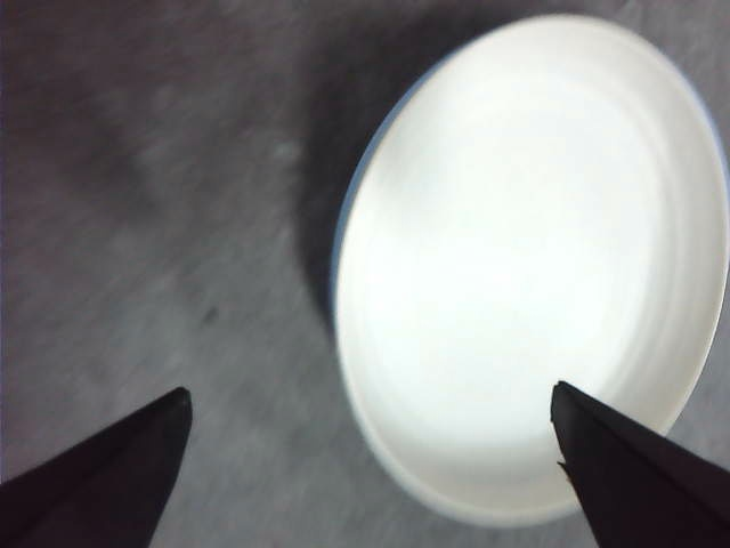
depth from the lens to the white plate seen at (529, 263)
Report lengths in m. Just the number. 0.229
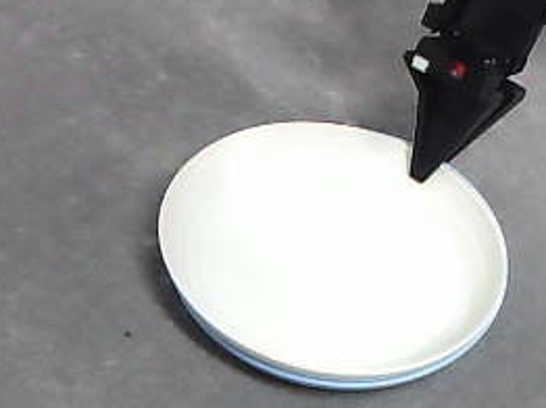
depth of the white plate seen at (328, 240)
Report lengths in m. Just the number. 0.580
